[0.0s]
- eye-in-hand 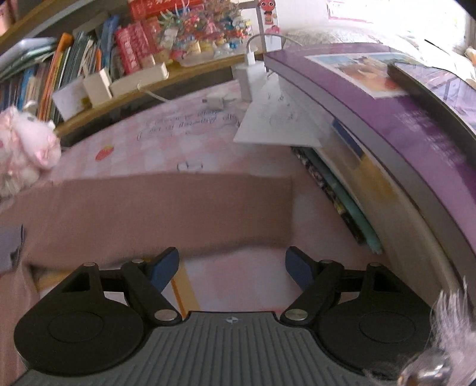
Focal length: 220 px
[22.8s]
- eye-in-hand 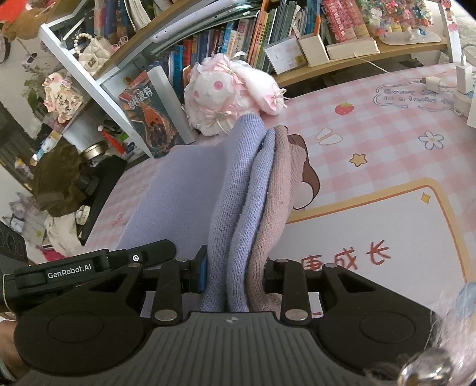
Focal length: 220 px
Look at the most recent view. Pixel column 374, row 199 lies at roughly 22.0 cm from the camera.
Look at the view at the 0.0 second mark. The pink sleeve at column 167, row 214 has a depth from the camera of 19.5 cm.
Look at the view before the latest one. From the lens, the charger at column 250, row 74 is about 24.0 cm away.
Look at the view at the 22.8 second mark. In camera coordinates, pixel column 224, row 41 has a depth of 44.6 cm.
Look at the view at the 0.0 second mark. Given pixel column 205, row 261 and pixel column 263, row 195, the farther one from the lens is pixel column 263, row 195.
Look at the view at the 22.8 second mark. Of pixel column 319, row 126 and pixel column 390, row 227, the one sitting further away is pixel column 319, row 126.
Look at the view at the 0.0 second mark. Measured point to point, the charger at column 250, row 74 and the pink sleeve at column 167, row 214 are 18.9 cm apart.
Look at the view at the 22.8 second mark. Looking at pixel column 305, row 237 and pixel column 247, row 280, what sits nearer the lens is pixel column 247, row 280.
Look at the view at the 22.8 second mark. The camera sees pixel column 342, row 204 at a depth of 24.3 cm.
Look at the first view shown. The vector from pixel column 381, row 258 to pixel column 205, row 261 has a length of 13.5 cm.
